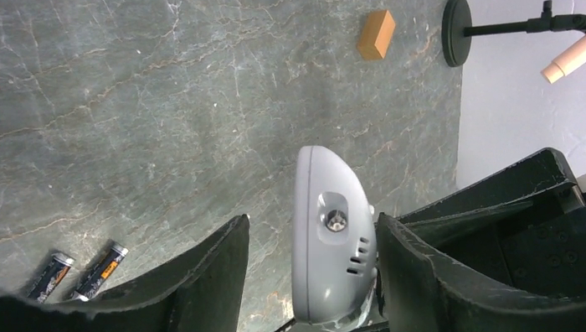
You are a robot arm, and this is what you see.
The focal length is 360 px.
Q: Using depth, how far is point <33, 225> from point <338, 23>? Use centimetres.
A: 31.1 centimetres
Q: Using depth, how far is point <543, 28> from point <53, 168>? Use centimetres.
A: 64.7 centimetres
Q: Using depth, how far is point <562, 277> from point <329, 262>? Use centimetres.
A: 12.7 centimetres
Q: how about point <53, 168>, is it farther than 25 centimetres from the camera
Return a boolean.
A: false
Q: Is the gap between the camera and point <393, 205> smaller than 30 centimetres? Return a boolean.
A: false
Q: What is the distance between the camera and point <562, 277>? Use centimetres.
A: 15.8 centimetres
